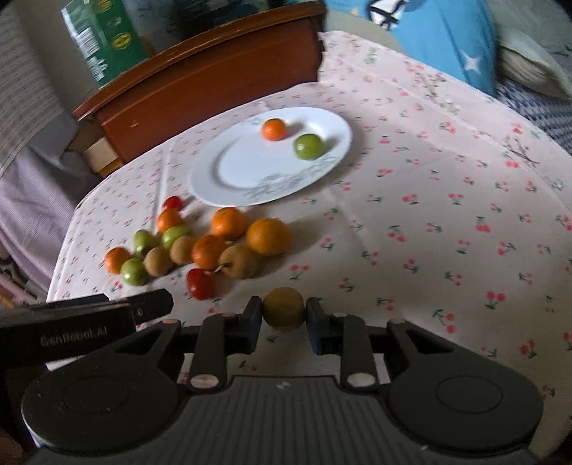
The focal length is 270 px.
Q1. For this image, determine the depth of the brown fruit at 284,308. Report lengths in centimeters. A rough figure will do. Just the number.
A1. 13

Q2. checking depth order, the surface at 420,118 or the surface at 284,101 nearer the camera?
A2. surface at 420,118

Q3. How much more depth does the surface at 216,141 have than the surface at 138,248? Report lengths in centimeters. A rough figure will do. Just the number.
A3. 11

